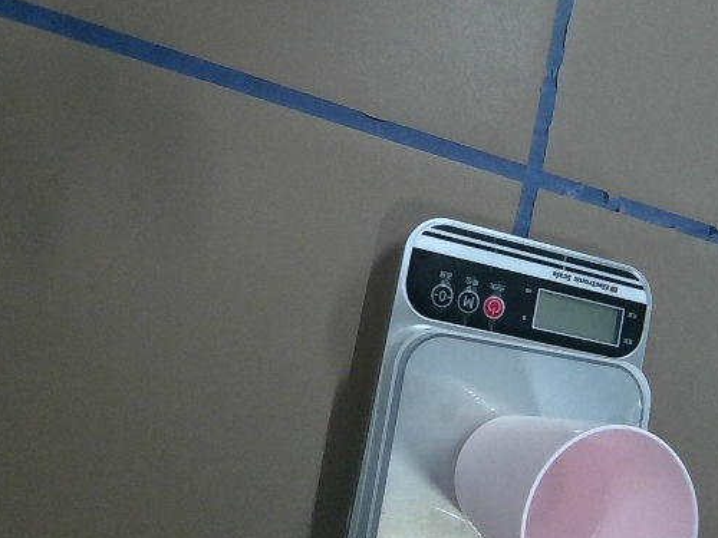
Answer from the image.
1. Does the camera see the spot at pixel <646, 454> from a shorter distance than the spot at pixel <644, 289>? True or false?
True
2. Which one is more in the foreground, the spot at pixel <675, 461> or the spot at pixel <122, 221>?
The spot at pixel <675, 461>
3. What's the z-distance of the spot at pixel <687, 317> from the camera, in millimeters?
396 mm
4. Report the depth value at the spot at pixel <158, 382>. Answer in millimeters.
316 mm
